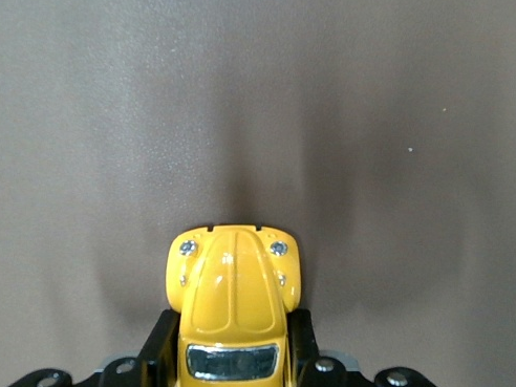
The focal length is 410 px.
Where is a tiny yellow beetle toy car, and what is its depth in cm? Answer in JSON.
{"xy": [234, 343], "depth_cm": 12.5}
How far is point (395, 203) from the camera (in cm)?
15.4
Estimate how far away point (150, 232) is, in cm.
15.3
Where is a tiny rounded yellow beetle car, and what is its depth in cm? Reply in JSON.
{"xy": [232, 275], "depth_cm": 13.0}
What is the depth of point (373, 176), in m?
0.15
